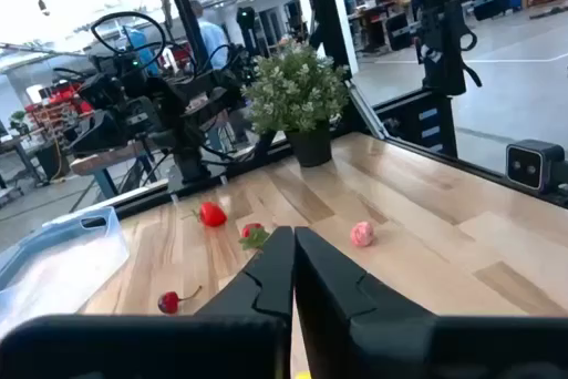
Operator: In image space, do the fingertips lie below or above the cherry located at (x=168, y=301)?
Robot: above
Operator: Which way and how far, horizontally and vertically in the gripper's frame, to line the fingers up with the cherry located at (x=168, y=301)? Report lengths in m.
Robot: left by 0.119 / down by 0.205
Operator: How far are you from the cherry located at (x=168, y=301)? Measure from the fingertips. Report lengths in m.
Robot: 0.331
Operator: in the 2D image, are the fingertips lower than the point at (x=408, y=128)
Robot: yes
